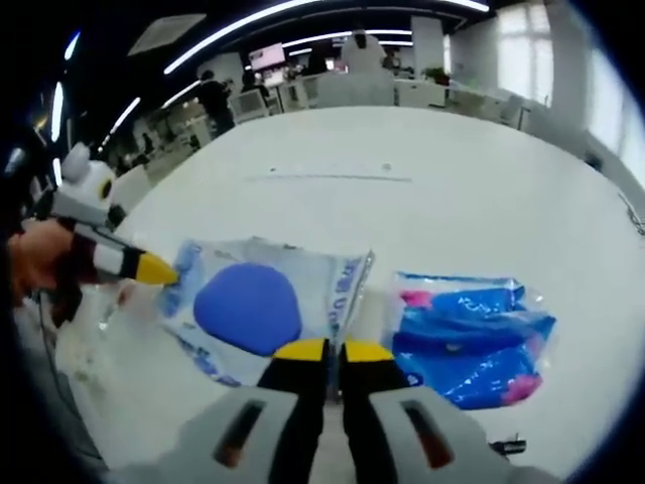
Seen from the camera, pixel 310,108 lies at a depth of 2025 mm.
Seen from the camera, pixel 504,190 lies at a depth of 240 mm.
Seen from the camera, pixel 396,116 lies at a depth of 544 mm.
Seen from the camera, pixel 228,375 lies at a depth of 123 mm.
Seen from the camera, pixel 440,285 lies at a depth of 160 mm.
